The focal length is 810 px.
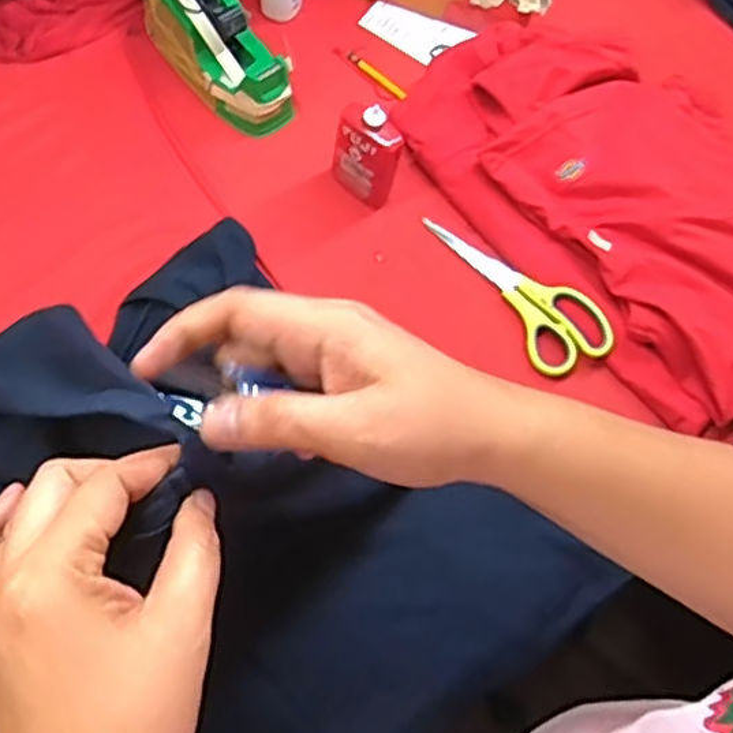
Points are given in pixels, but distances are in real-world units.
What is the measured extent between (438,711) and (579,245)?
0.376 m

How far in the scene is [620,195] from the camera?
0.710 metres

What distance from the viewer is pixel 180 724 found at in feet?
0.985

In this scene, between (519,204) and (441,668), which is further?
(519,204)

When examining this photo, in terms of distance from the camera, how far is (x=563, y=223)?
2.308 feet

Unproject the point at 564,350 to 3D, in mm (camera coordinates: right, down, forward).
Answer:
(164, -18, 686)

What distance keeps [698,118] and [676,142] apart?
4.9 cm

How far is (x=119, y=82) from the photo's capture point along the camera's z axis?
722 millimetres

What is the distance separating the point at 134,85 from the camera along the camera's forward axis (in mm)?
724

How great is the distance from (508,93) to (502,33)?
0.074m

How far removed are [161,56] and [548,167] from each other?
38.2 cm

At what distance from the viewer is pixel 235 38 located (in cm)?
70.3

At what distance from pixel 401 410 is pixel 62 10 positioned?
0.603m

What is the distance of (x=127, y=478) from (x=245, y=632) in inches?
11.92

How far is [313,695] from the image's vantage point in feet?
1.956

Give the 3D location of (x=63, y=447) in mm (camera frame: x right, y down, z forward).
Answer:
(-193, 47, 527)

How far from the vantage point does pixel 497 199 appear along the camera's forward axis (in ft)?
2.324

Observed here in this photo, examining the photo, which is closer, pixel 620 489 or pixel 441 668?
pixel 620 489

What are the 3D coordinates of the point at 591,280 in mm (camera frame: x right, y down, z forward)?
(192, -77, 695)

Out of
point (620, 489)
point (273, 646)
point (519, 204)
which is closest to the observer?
point (620, 489)

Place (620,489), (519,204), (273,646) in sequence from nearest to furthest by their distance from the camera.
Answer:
(620,489) → (273,646) → (519,204)

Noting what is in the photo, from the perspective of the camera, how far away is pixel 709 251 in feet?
2.327
